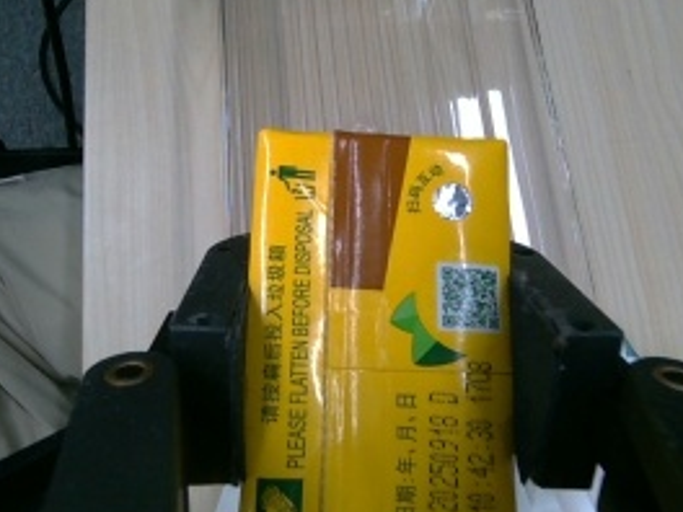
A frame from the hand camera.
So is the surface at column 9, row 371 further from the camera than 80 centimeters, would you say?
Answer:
No
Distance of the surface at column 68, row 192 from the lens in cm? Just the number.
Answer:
40.0
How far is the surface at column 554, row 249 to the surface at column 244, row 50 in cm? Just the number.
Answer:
22.2
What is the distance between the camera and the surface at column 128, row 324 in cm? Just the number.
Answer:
29.7
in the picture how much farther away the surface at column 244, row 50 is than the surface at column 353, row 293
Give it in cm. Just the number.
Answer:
27.1
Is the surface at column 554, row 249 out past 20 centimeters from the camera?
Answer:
Yes
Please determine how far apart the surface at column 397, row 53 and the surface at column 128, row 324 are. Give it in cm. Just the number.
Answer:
23.0
